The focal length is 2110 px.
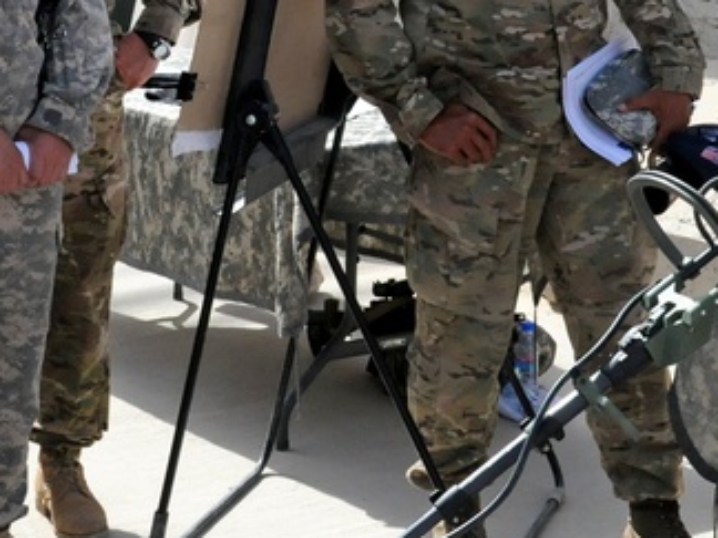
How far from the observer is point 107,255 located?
5.02m

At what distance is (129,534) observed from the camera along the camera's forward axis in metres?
5.06

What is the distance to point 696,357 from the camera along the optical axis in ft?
14.1

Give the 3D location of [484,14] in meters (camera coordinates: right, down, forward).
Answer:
(0.26, -0.54, 4.45)

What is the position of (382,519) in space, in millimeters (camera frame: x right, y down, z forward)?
(58, 607, 5155)

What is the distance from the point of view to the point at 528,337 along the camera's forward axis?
6.05 m

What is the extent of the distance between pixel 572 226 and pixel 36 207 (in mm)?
1164

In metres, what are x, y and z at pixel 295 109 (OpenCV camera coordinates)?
(-0.14, -0.36, 4.78)

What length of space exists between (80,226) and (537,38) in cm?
123

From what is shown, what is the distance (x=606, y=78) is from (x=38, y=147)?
3.97ft

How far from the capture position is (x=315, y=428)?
19.3ft

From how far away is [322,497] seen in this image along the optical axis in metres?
5.33

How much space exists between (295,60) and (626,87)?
2.54ft

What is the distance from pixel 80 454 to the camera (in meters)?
5.31

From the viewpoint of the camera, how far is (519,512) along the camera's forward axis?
5.18 m

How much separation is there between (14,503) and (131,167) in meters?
2.39

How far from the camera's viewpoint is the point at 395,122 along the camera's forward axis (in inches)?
177

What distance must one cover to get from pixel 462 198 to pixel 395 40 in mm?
363
